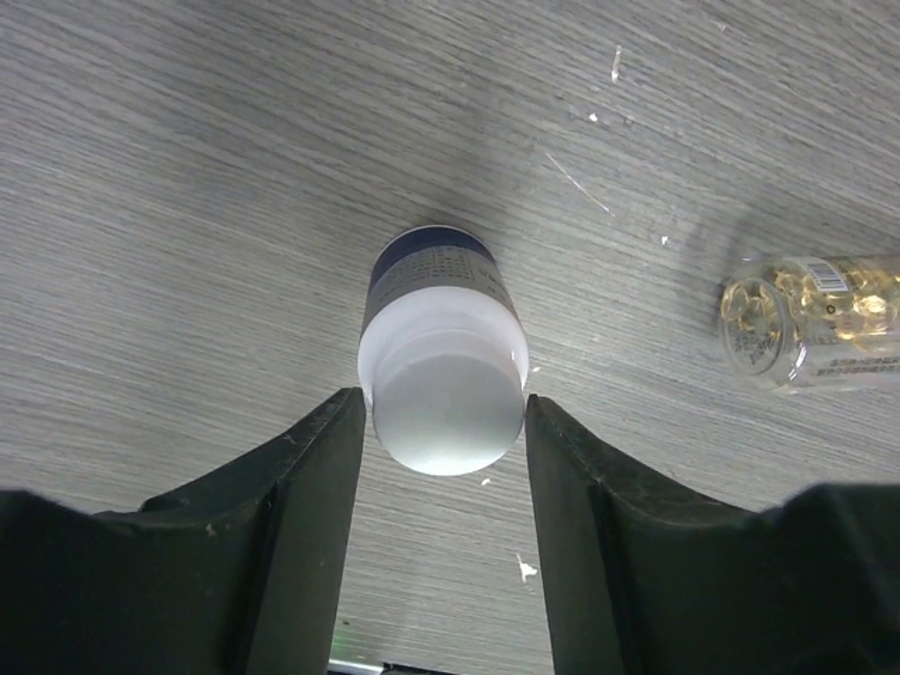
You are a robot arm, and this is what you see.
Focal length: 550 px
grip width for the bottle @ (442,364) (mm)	46
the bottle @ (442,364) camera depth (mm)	133
